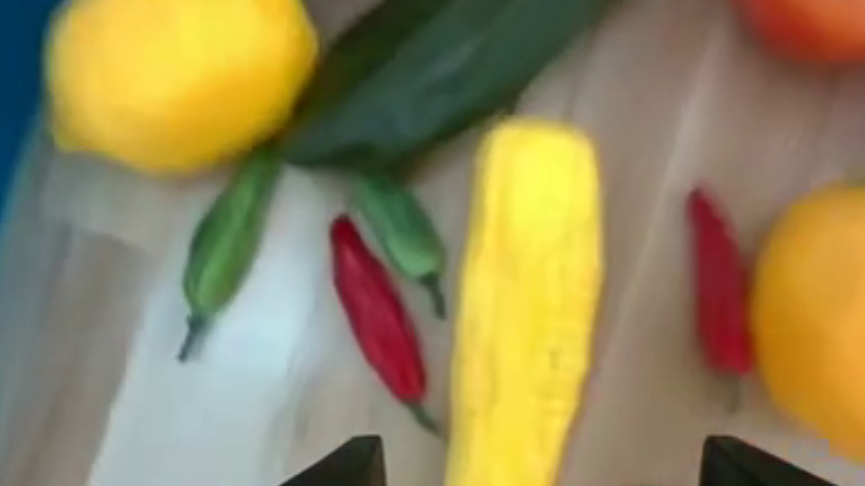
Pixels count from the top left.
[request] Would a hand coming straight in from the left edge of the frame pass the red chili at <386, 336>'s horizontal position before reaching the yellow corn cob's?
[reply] yes
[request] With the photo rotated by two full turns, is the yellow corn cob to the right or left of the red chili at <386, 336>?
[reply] right
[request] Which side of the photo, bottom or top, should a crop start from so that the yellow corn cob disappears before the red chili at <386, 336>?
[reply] top
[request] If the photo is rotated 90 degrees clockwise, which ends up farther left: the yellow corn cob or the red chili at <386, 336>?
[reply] the red chili
